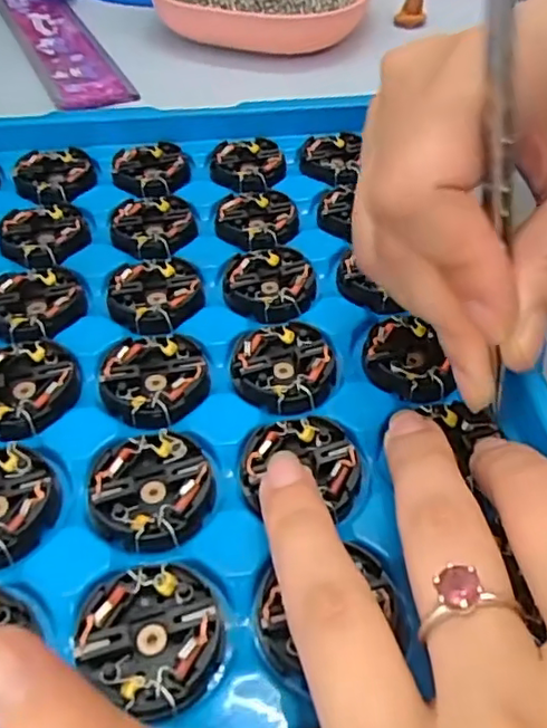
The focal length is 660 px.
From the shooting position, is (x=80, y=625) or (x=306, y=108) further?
(x=306, y=108)

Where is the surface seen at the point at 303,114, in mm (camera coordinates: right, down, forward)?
(13, -112, 292)

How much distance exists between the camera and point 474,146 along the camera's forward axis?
0.139m

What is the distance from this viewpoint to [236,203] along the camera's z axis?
25.7 centimetres

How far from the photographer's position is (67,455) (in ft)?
0.613

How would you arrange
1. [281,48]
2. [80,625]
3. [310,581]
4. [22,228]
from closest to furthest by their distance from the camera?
[310,581] < [80,625] < [22,228] < [281,48]

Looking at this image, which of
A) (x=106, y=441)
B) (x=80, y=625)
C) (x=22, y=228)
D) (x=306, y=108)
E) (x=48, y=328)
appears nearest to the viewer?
(x=80, y=625)

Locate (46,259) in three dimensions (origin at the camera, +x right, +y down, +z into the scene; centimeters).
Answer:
(-8.2, -3.8, 24.0)

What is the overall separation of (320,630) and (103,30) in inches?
16.06

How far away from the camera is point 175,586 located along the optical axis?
0.519 ft

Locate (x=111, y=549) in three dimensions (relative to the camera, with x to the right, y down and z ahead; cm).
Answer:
(-4.0, 4.6, 16.7)

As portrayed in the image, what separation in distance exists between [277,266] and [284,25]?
0.191m

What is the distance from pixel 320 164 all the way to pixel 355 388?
0.120 meters

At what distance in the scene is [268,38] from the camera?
365 mm

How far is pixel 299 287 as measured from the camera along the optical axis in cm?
22.5

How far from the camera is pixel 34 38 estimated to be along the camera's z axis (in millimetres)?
382

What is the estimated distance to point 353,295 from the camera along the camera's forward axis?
22.9 cm

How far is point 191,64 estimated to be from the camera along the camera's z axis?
0.380 m

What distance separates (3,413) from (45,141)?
146mm

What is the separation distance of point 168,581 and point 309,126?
211 millimetres

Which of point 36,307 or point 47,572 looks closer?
point 47,572

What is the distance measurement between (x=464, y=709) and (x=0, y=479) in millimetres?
130

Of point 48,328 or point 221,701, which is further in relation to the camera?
point 48,328
